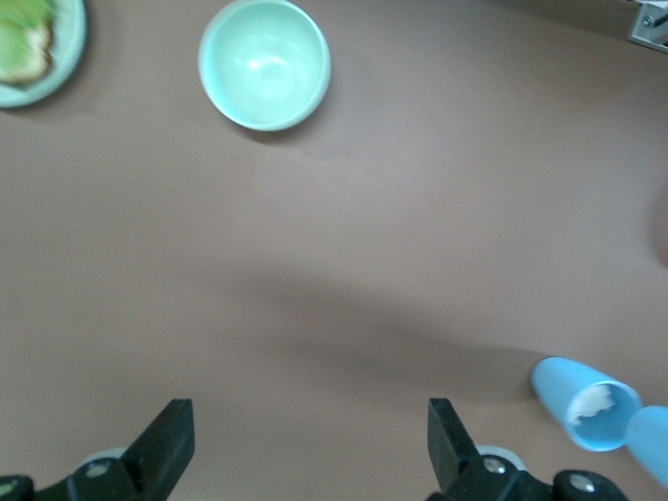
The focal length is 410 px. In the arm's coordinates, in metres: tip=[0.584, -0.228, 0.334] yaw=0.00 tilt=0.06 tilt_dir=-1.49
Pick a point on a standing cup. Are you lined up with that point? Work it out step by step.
Standing cup: pixel (580, 401)
Going straight down, the gripper lands at: (327, 265)
Offset right in the image: about 0.287 m
Offset up in the image: about -0.153 m
Image right, in the arm's axes = (cos(yaw), sin(yaw)) = (cos(0.00), sin(0.00)) = (1.000, 0.000)
Image up, in the arm's axes = (-sin(yaw), cos(yaw)) = (0.000, 1.000)
Move = offset right * image right + offset up * image up = 0.287 * (1.000, 0.000) + (-0.153) * (0.000, 1.000) = (0.287, -0.153) m
Goal = tip + move = (0.584, -0.228) + (0.287, -0.153) = (0.871, -0.381) m
Distance to move = sqrt(0.287^2 + (-0.153)^2) = 0.325 m
Lined up (within 0.02 m)? 0.325 >= 0.02, so no
